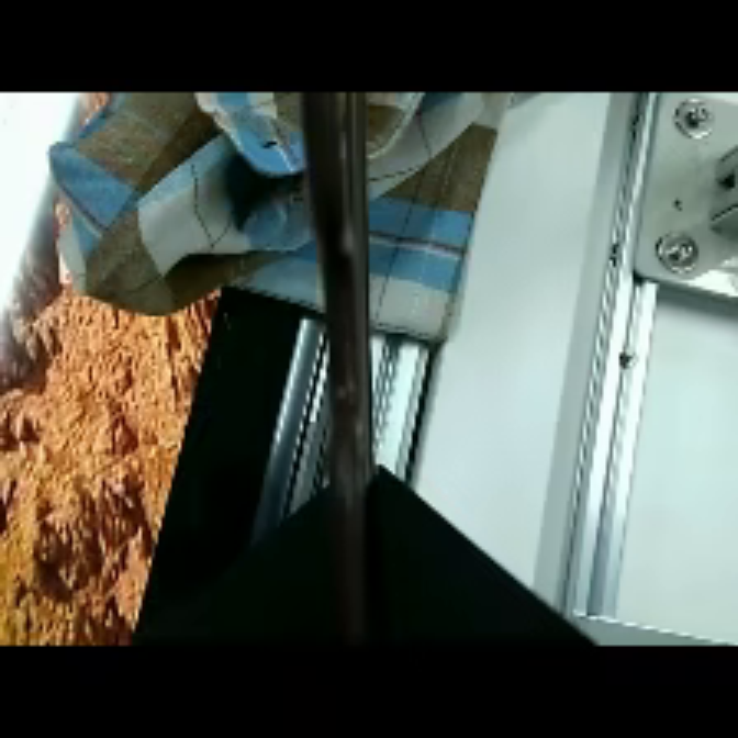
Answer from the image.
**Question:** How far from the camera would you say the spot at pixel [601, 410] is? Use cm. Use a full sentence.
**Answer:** Along the camera's viewing axis, the spot at pixel [601, 410] is 34.7 cm out.

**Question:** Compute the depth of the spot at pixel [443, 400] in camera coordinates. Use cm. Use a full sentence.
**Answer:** The distance between the lens and the spot at pixel [443, 400] is 35.3 cm.

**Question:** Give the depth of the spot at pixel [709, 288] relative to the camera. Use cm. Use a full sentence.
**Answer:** The z-distance from the camera to the spot at pixel [709, 288] is 35.2 cm.

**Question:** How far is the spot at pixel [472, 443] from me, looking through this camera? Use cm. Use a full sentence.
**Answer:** The spot at pixel [472, 443] lies at roughly 35.1 cm from the camera.

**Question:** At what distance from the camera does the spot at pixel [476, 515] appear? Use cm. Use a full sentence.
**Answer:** From the lens, the spot at pixel [476, 515] is about 34.6 cm away.

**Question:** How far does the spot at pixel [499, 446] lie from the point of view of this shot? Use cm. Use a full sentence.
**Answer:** Seen from the camera, the spot at pixel [499, 446] lies at a depth of 35.1 cm.

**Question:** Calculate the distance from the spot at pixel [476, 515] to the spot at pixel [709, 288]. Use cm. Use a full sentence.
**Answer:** In the real scene, the spot at pixel [476, 515] and the spot at pixel [709, 288] are separated by 14.6 cm, point to point.

